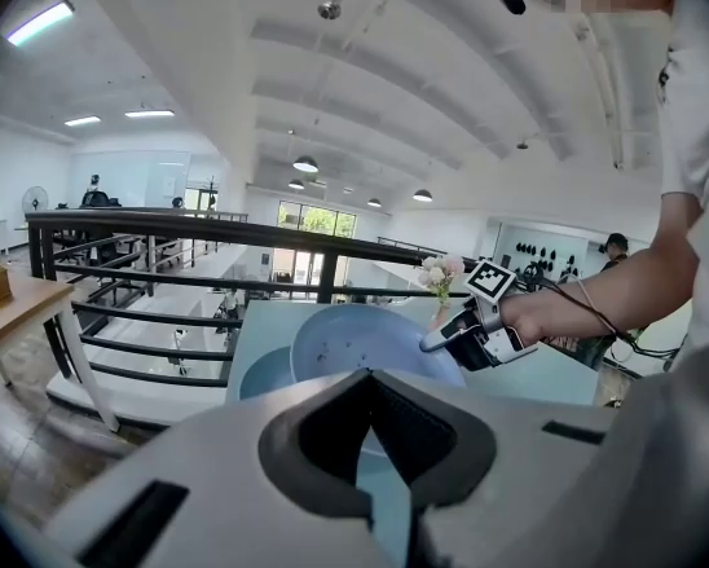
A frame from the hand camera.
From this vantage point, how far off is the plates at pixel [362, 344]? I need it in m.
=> Approx. 0.320m.
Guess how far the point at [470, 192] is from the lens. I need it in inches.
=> Approx. 170.9in.
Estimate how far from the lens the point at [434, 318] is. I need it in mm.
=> Approx. 618mm.
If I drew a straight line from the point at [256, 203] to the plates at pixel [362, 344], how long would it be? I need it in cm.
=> Approx. 721.4cm.
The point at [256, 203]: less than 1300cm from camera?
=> Yes.
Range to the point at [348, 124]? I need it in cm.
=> Approx. 379.8cm.
